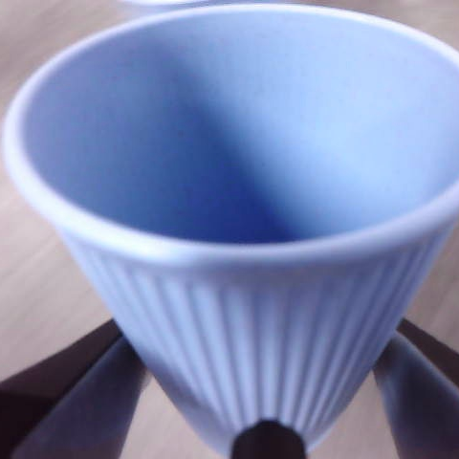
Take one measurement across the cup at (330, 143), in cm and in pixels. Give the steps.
Real span ≈ 7.5 cm
Edge pixels: (108, 307), (455, 52)
Span in the image = √((455 − 108)² + (307 − 52)²) = 431 px
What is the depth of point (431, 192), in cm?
8.2
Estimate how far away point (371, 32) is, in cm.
8.9
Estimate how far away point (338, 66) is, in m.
0.10
